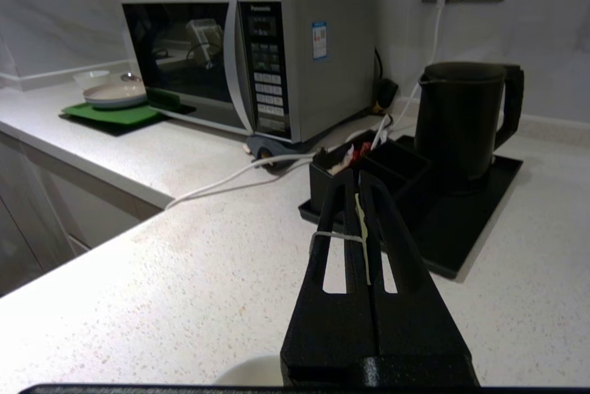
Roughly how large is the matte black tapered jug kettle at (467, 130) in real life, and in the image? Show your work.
Actual size: about 19.9 cm
Opposite edges: (463, 193), (472, 63)
Size in pixels = sqrt((472 - 463)^2 + (193 - 63)^2) = 130 px
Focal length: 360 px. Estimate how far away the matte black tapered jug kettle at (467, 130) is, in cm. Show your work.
Distance from the camera = focal length * actual size / size in pixels = 360 * 19.9 / 130 = 55.1 cm
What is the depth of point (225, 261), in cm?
45.5
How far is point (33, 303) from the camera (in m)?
0.40
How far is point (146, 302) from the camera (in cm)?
39.9
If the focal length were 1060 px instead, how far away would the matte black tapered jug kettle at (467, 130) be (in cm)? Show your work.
Distance from the camera = focal length * actual size / size in pixels = 1060 * 19.9 / 130 = 162.3 cm
